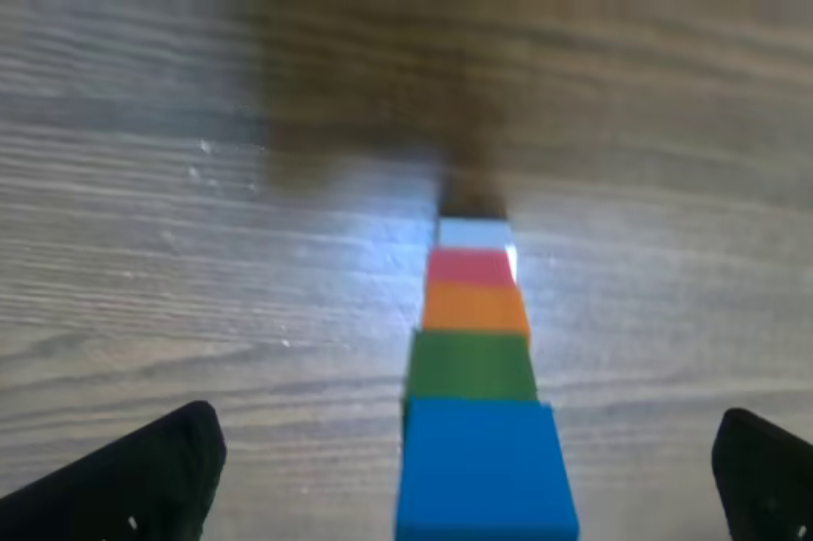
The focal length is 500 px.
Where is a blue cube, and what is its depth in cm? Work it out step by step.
Position in the image: (486, 498)
Edge pixels: (402, 474), (566, 474)
Apparent size = 566 - 402 = 164 px
Real size ≈ 2.8 cm
Distance = focal length * real size / apparent size = 500 * 2.8 / 164 = 8.5 cm
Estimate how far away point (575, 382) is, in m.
0.216
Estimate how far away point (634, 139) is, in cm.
17.4
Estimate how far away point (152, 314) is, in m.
0.199
